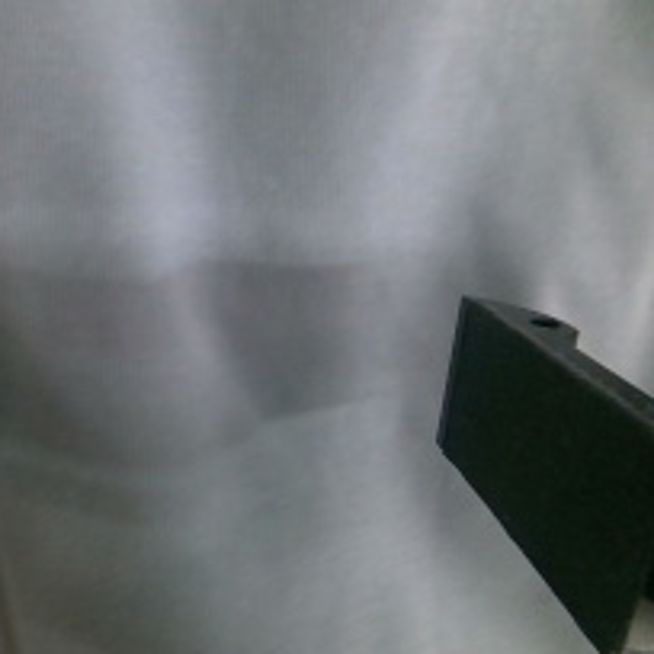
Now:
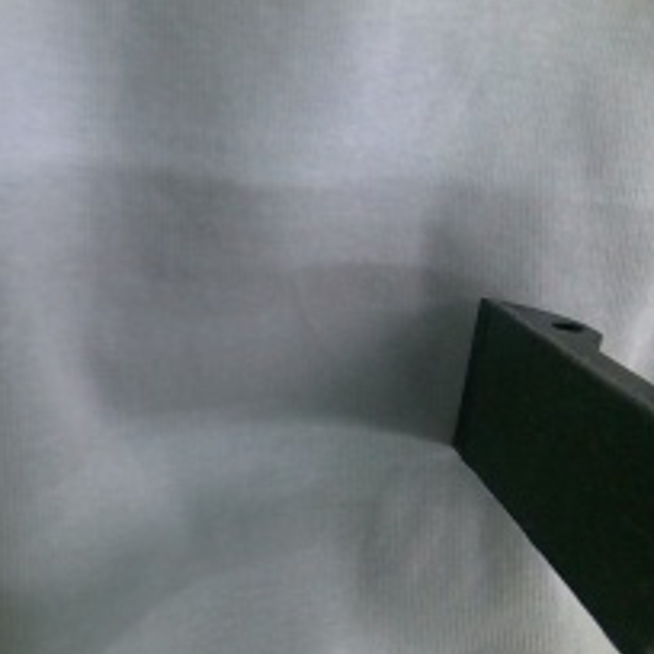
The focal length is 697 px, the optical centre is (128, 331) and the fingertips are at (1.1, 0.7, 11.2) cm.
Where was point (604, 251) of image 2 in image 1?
[611, 225]
